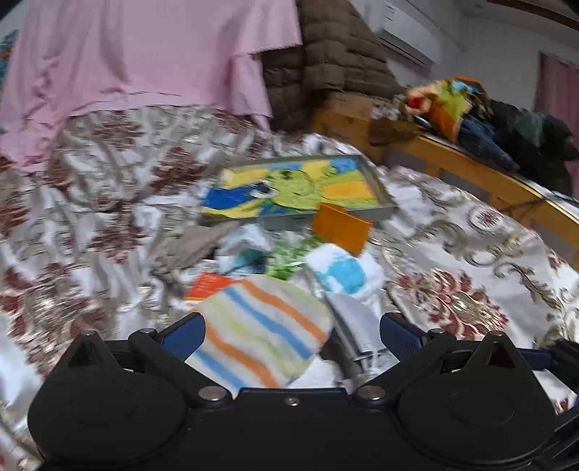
Answer this for the image: the striped orange-blue-yellow terry sock at column 261, row 335 closer to the camera than the spot at pixel column 115, row 161? Reply YES or NO.
YES
How far off is the floral bedspread at column 470, row 254 from whoever took this picture? Reply in plain English.
Roughly 41.8 centimetres from the viewpoint.
Guess how far the spot at pixel column 225, row 316 is from the lens. Reply in plain English.
Roughly 25.2 centimetres from the viewpoint.
Judging from the image, how far is the spot at pixel column 459, row 147 from the spot at pixel column 225, row 316? Reply in plain English.
It comes to 63.9 centimetres.
